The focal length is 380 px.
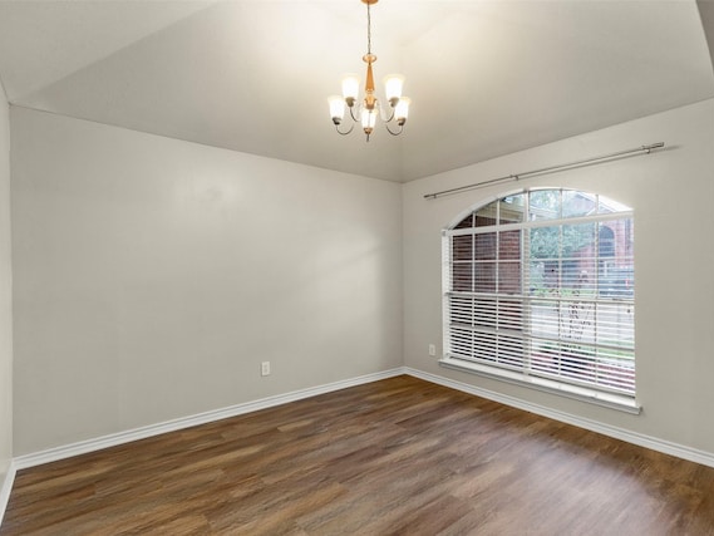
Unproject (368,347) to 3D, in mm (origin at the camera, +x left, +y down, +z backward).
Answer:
(-138, 962, -4671)

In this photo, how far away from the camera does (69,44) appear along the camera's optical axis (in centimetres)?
241

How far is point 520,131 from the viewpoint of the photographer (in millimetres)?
3501

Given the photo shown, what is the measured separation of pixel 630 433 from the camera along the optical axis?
3.02 meters

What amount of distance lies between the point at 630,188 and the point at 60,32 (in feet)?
13.4

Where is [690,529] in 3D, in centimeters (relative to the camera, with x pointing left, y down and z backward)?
(-176, 138, -202)

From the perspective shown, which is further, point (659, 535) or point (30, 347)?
point (30, 347)

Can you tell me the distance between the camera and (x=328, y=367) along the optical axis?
432cm

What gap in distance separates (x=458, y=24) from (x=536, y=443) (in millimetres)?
3212

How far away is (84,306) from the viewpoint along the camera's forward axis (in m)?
2.96

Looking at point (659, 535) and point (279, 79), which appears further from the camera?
point (279, 79)

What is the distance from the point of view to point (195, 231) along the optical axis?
347 centimetres

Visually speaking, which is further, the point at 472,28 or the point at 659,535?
the point at 472,28

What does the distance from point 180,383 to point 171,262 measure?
106cm

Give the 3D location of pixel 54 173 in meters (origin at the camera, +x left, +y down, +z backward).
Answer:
(2.23, -0.69, -2.84)

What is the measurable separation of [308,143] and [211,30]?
55.5 inches

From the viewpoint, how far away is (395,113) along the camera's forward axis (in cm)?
260

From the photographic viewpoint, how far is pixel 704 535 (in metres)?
1.97

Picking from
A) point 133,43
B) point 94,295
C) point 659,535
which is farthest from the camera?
point 94,295

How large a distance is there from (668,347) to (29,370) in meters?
4.66

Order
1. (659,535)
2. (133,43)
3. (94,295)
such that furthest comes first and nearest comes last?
(94,295), (133,43), (659,535)

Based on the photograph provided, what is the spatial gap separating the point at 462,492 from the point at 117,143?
3.58m

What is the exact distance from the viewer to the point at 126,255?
3.14m
